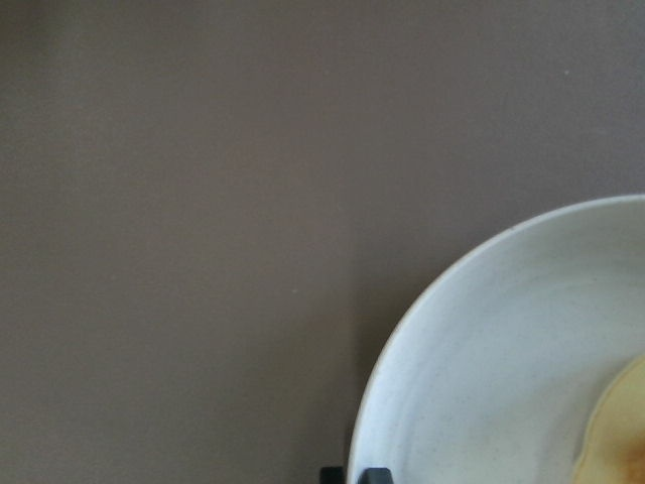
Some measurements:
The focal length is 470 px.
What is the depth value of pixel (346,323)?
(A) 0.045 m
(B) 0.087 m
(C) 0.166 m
C
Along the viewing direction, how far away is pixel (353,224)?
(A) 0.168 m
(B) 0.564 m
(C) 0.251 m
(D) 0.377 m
A
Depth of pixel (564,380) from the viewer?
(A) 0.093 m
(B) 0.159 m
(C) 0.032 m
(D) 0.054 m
B
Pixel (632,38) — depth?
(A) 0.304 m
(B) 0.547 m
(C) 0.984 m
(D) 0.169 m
D
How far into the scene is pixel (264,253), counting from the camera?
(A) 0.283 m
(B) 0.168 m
B
